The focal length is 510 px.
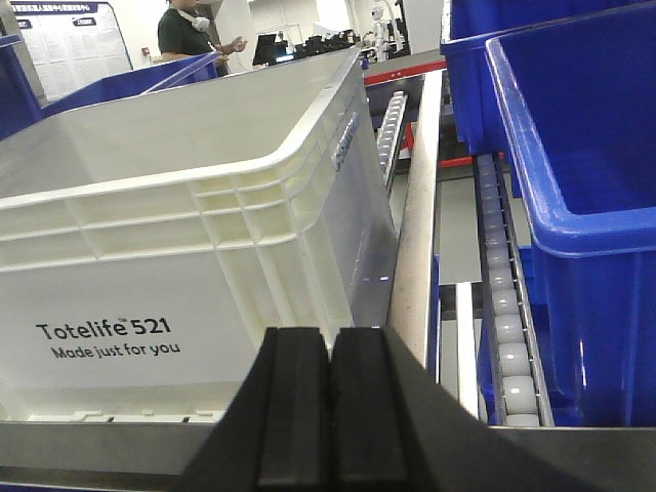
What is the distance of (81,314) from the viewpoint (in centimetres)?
38.6

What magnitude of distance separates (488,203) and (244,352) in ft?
1.315

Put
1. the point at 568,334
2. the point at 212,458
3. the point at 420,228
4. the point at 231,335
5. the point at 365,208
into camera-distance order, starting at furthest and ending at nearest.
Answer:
the point at 420,228 → the point at 365,208 → the point at 231,335 → the point at 568,334 → the point at 212,458

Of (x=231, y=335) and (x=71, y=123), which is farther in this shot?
(x=71, y=123)

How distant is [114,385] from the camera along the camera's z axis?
0.432 m

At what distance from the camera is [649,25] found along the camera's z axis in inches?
23.10

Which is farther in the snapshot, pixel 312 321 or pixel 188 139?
pixel 188 139

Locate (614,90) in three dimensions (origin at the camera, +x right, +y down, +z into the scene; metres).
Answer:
(0.358, -0.174, 0.633)

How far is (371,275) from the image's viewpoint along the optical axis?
48.3 centimetres

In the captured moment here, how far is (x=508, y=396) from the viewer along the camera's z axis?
15.00 inches

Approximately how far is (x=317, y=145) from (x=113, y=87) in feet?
3.861

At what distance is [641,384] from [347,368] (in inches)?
10.70

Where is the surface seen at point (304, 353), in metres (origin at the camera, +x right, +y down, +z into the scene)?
(-0.004, 0.025, 0.104)

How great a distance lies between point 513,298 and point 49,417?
44.2 cm

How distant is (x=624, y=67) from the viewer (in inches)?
24.26

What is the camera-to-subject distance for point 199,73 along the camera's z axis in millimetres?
1148

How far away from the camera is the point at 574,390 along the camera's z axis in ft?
1.066
